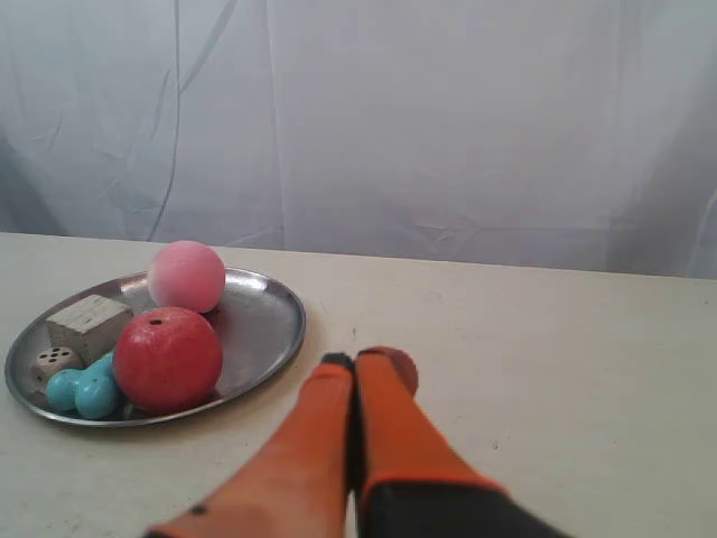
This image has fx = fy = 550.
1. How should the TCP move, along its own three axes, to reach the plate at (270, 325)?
Move 3.2in left, 7.6in down and 15.1in forward.
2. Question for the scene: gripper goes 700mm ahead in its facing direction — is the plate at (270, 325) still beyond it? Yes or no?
no
